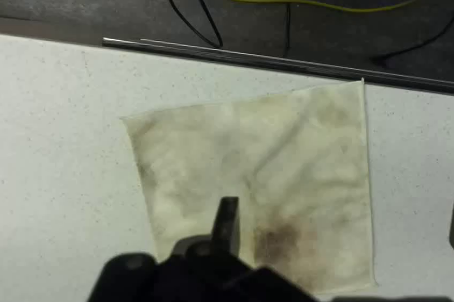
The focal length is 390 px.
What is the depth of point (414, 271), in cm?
54.5
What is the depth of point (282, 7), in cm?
127.7
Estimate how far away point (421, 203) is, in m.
0.514
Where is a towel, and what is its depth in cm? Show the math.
Position in the image: (266, 153)
Edge pixels: (147, 215), (370, 183)
Span in pixels = sqrt((370 - 147)^2 + (215 - 183)^2) = 225 px
Real span: about 29.3 cm
Depth = focal length * real span / span in pixels = 390 * 29.3 / 225 = 50.8 cm
